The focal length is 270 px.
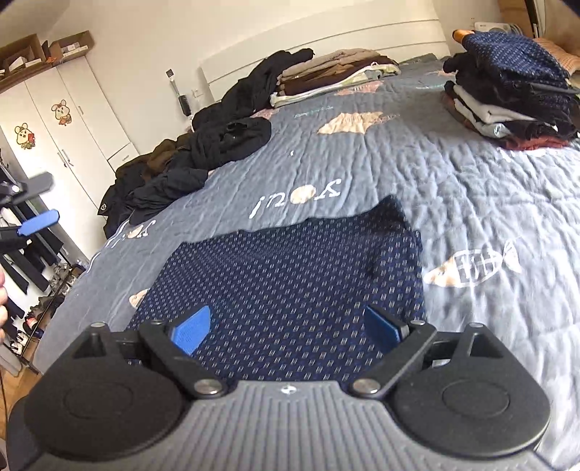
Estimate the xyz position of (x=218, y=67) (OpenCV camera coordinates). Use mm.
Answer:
(-501, -1292, 1622)

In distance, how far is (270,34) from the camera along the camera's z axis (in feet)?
4.617

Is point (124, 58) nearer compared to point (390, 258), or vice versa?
point (390, 258)

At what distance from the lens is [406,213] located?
40.0 cm

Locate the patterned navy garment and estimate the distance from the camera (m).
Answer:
(290,275), 0.360 m

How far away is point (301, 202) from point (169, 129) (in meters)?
2.149

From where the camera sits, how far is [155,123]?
6.886 ft

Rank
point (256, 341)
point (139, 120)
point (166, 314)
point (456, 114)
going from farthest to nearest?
point (139, 120)
point (456, 114)
point (166, 314)
point (256, 341)

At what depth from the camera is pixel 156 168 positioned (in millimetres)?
1243

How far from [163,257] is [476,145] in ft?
2.444

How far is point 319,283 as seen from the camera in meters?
0.326

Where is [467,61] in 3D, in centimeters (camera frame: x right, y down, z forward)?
(50.0, -50.5, 48.8)

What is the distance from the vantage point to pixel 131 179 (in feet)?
4.318

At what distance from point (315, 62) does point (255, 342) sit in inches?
56.15

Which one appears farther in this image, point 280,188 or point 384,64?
point 384,64

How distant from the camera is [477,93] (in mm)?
437

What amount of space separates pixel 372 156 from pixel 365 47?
52.79 inches

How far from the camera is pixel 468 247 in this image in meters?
0.299
